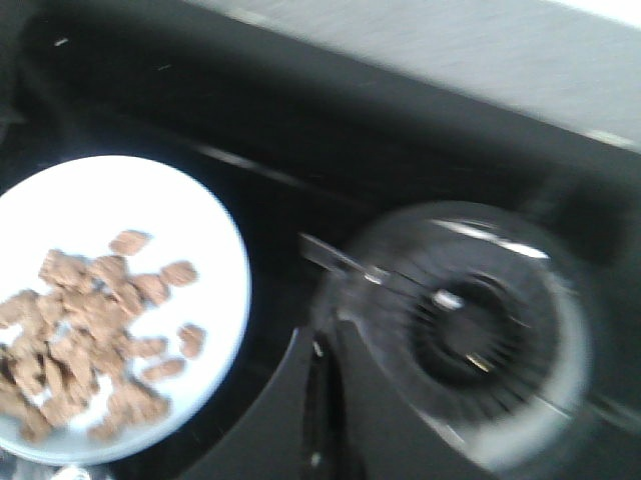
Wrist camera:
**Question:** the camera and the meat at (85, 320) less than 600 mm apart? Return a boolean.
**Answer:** True

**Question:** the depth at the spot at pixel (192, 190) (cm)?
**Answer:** Looks like 31.7 cm.

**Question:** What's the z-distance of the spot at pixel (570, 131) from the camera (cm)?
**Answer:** 35.8 cm.

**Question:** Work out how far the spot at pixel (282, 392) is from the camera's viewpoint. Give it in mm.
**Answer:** Depth: 83 mm.

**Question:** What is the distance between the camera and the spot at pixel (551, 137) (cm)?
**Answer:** Looks like 35.5 cm.

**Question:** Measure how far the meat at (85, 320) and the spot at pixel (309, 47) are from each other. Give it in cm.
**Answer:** My estimate is 24.7 cm.

